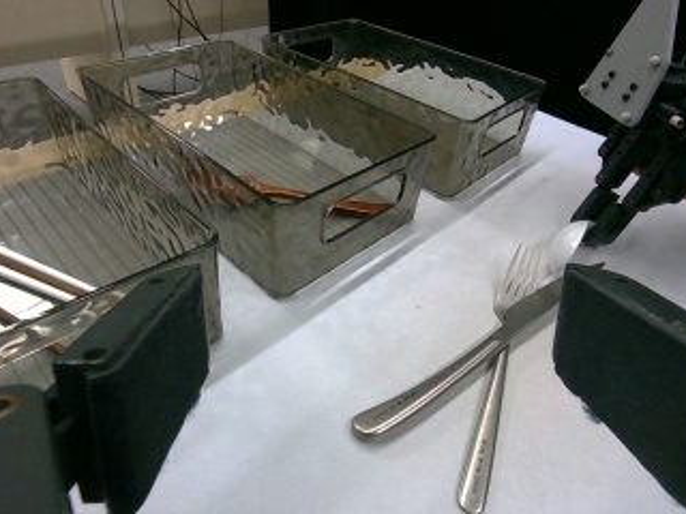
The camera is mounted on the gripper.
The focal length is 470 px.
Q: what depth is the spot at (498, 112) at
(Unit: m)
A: The depth is 0.393 m.
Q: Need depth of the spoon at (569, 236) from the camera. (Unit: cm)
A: The depth is 36.3 cm.
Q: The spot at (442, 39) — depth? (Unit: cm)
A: Maybe 117.3 cm.
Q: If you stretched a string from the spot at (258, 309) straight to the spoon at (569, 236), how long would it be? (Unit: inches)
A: ~9.7 in
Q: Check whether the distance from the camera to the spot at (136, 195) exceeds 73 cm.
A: nope
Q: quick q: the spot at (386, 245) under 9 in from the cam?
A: nope
